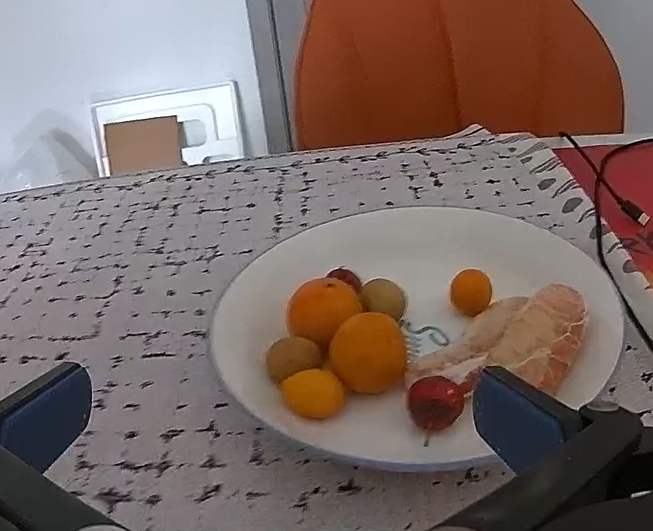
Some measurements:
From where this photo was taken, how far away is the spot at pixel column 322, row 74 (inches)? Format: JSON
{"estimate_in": 28.8}
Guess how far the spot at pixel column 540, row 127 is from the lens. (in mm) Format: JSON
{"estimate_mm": 800}
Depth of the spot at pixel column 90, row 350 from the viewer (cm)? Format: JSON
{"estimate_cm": 34.0}
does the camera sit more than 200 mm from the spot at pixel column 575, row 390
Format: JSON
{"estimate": true}
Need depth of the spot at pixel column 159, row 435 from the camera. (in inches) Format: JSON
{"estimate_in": 11.0}
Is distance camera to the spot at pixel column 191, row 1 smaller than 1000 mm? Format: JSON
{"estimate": false}
